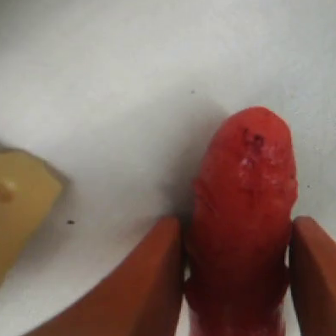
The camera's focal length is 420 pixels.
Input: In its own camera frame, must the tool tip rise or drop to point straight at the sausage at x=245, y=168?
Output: Up.
